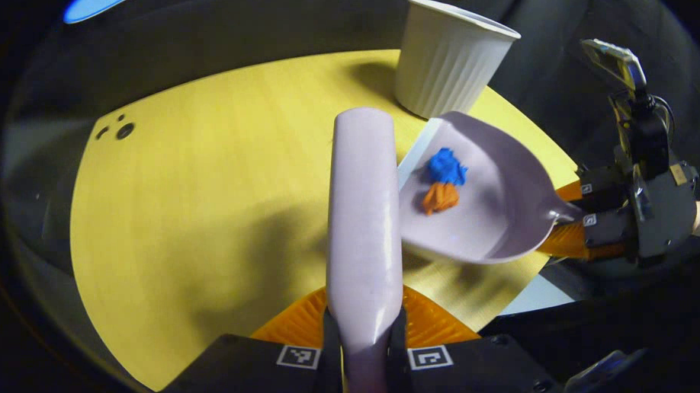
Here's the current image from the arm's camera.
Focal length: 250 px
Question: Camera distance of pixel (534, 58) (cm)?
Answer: 46.3

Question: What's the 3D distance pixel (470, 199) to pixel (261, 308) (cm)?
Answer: 31.7

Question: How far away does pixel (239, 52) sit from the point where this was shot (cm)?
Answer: 44.2

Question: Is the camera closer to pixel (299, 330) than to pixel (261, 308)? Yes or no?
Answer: yes

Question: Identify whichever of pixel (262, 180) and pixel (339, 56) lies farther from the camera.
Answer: pixel (339, 56)

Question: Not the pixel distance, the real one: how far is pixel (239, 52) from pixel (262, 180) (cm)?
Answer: 39.8

